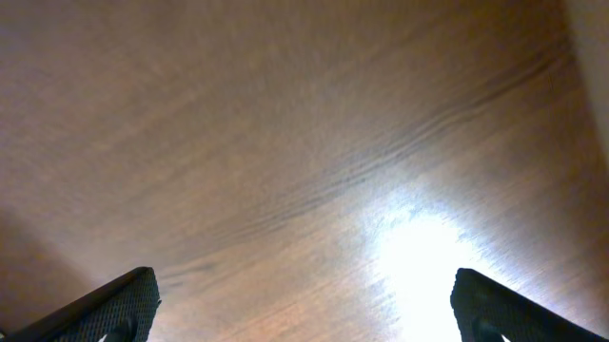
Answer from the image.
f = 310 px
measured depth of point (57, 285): 27 centimeters
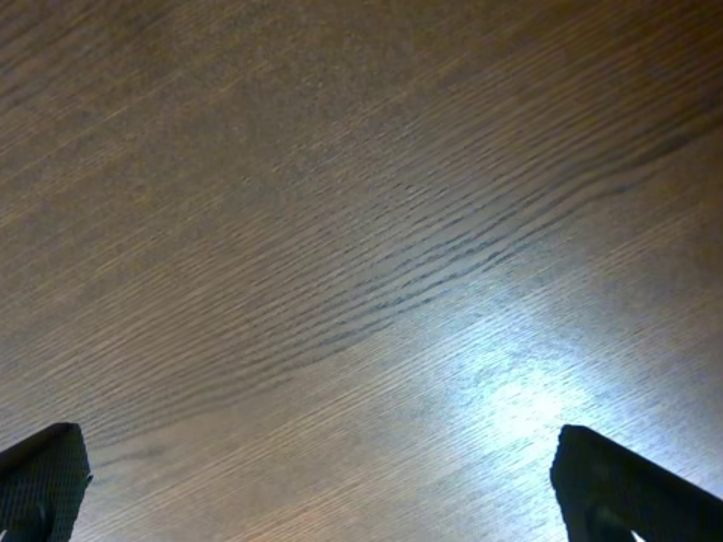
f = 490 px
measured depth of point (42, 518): 8 centimeters
